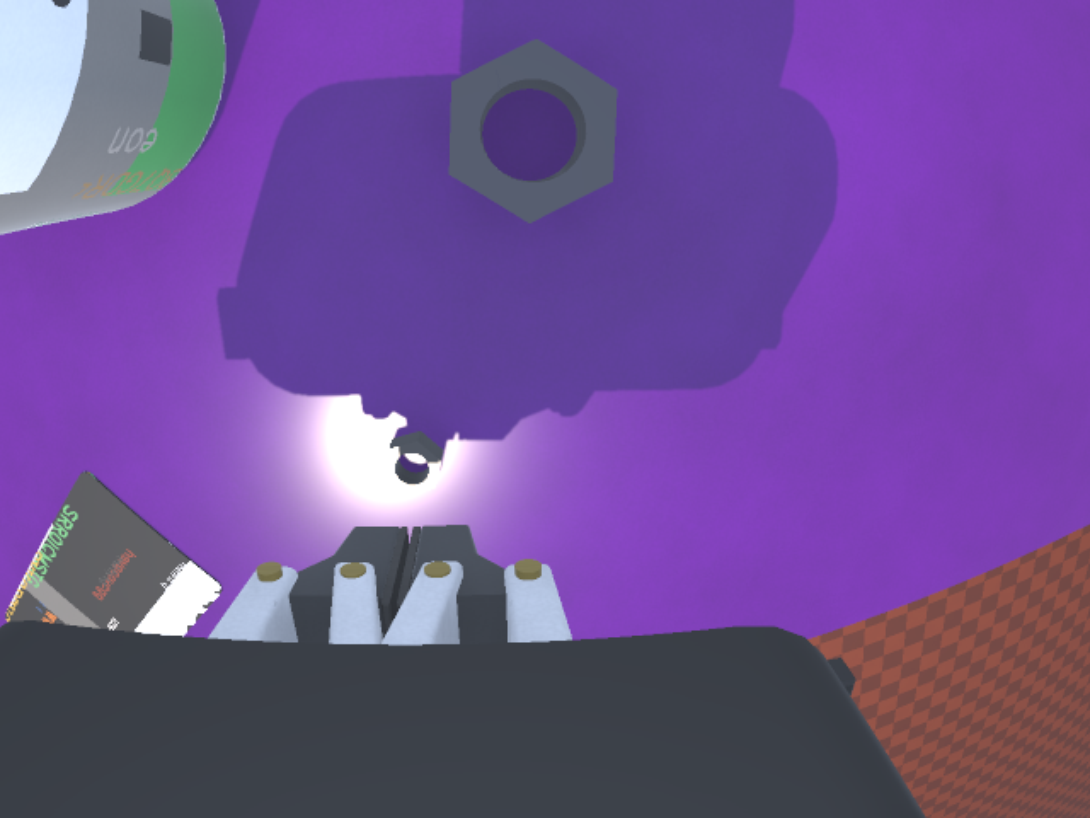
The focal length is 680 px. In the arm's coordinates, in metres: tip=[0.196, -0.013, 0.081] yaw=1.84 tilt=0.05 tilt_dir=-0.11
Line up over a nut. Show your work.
Nut: pixel (413, 478)
Spot straight below the gripper: (427, 486)
Gap right in the picture ≈ -0.004 m
Gap up in the picture ≈ 0.001 m
Picture right, in the arm's axes = (cos(yaw), sin(yaw)) = (cos(1.84), sin(1.84)) = (-0.266, 0.964)
Picture up, in the arm's axes = (-sin(yaw), cos(yaw)) = (-0.964, -0.266)
Move = gap right * picture right + gap up * picture up = -0.004 * (-0.266, 0.964) + 0.001 * (-0.964, -0.266) = (0.000, -0.004) m
Target = tip + move = (0.196, -0.013) + (0.000, -0.004) = (0.196, -0.017) m
Distance to move = sqrt(0.000^2 + (-0.004)^2) = 0.004 m
Lined up before the move (within 0.02 m)? 0.004 < 0.02, so yes
